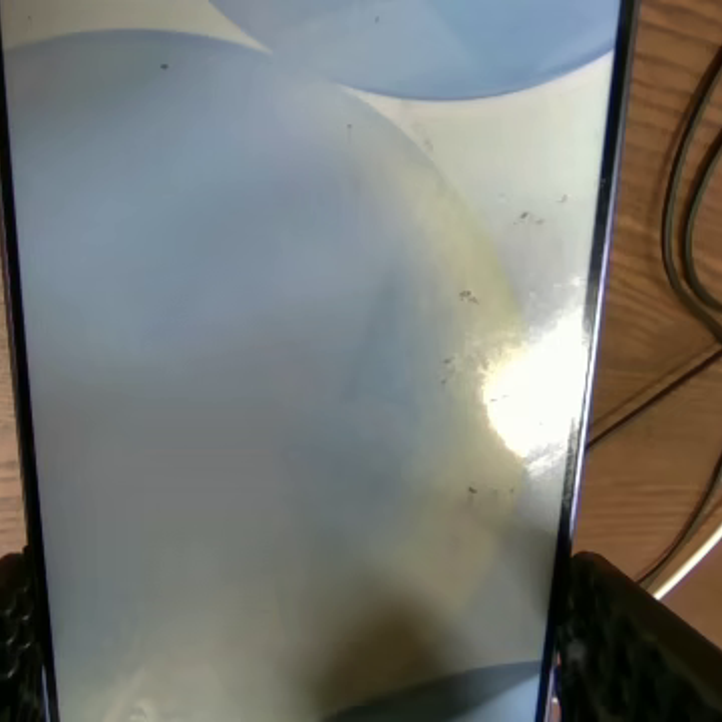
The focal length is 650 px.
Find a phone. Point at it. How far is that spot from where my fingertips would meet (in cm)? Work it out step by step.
Where the fingertips would meet: at (268, 593), depth: about 9.5 cm
Phone: at (305, 173), depth: about 7.8 cm
Forward = object depth - fingertip depth = 7.8 - 9.5 = -1.7 cm
Right of the fingertips: about 0.5 cm
Down from the fingertips: about -5.6 cm
Total distance = sqrt(forward^2 + right^2 + down^2) = sqrt((-1.7)^2 + 0.5^2 + (-5.6)^2) = 5.9 cm
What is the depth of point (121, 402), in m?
0.084
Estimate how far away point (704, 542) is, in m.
0.541
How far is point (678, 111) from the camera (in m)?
0.303
